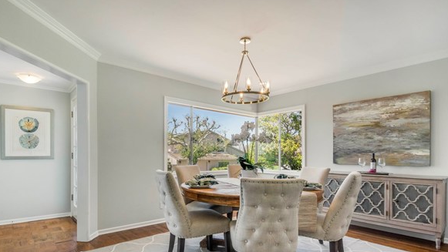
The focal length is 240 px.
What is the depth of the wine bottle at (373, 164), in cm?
352.0
